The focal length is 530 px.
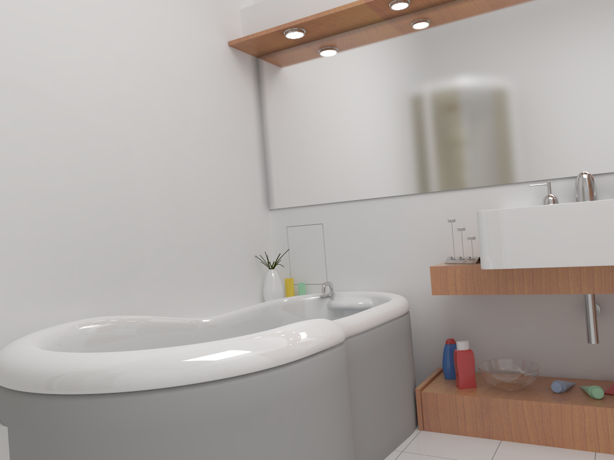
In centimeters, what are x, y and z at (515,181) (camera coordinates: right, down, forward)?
(94, -22, 240)

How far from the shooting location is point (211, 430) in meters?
1.18

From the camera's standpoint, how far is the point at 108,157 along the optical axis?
212 cm

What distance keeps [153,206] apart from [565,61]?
1878 mm

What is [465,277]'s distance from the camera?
2.18 metres

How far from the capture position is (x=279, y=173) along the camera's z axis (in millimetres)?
3032

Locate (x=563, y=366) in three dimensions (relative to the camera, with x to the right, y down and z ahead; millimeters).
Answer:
(1125, 598, 2333)

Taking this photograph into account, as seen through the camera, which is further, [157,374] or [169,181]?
[169,181]

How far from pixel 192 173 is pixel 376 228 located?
0.97 m

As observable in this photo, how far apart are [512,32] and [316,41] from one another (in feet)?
3.32

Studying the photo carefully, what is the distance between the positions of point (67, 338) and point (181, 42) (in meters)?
1.51

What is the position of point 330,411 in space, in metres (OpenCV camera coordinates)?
(0.06, 0.48, 1.42)

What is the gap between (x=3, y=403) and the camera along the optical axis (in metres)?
1.27

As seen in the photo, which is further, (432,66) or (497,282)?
(432,66)

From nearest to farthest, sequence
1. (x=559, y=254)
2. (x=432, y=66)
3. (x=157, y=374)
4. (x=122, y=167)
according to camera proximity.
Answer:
(x=157, y=374)
(x=559, y=254)
(x=122, y=167)
(x=432, y=66)

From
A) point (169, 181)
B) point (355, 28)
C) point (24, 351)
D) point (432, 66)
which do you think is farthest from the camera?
point (355, 28)

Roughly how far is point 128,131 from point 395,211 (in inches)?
52.1

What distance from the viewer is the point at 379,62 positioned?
2700 millimetres

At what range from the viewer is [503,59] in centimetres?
240

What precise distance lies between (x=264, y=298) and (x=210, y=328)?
0.80m

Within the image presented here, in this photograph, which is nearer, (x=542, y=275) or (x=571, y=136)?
(x=542, y=275)

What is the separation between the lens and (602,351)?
2.26m

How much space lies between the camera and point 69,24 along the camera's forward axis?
2.01 metres
